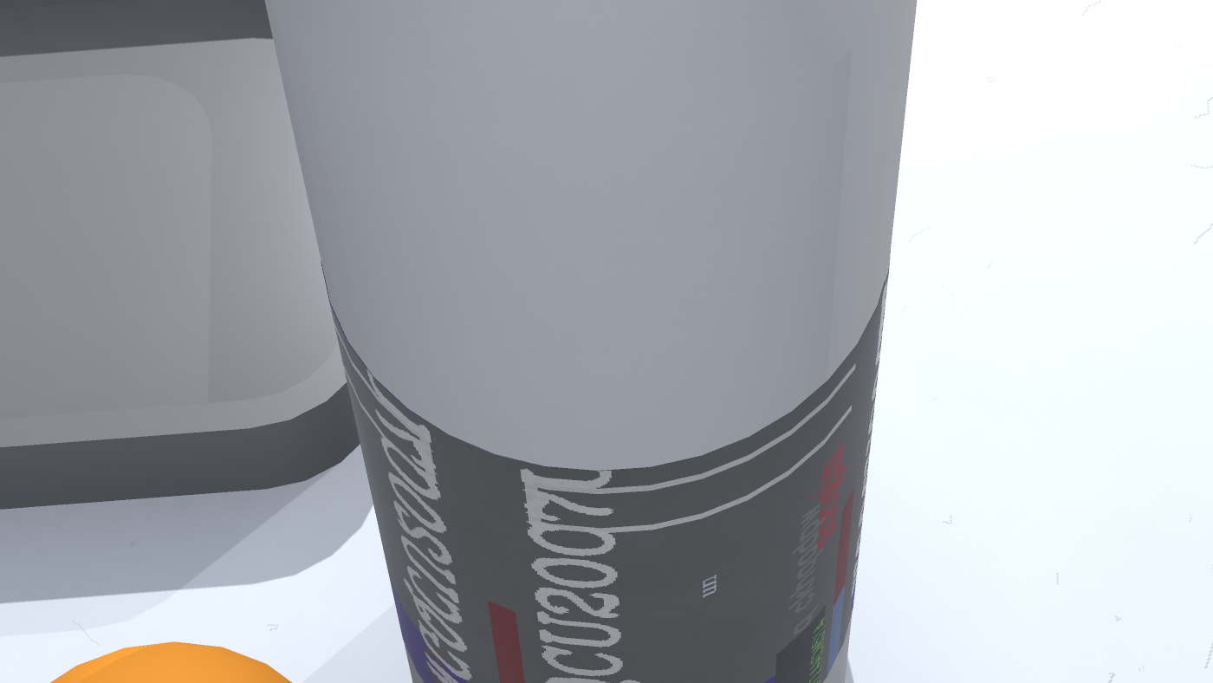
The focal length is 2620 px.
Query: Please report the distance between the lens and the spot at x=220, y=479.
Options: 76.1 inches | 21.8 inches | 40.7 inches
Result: 21.8 inches
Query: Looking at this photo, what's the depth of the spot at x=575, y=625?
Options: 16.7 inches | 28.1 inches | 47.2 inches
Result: 16.7 inches
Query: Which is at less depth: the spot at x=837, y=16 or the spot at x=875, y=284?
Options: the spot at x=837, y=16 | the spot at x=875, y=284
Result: the spot at x=837, y=16
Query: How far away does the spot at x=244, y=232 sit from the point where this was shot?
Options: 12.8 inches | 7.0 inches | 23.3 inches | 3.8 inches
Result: 23.3 inches
